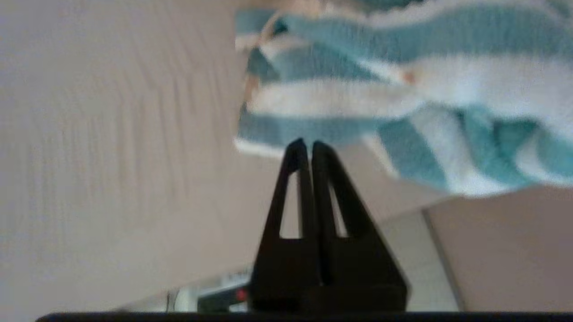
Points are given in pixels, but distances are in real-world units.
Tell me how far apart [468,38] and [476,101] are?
0.117 ft

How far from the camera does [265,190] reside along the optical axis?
0.884 ft

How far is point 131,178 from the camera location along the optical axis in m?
0.299

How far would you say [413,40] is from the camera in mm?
200

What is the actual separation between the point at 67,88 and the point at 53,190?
11.8cm

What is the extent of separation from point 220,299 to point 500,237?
0.733 m

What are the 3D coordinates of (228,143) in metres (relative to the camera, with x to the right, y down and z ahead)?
(-0.057, -0.018, 0.283)

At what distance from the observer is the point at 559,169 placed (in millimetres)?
151

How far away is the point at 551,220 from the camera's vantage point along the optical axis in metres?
0.388

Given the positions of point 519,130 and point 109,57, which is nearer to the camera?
point 519,130

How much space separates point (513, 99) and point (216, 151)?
0.234 metres

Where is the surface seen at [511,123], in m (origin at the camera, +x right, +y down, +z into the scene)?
(0.146, -0.025, 0.183)

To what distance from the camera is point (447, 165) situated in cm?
22.4

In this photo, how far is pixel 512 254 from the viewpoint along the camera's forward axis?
52.1 centimetres

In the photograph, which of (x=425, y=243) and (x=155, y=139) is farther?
(x=425, y=243)

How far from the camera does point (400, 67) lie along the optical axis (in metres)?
0.216

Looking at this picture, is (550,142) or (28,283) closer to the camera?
(550,142)

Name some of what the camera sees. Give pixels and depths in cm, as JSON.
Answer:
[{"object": "cloth", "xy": [403, 102], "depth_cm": 22.5}]
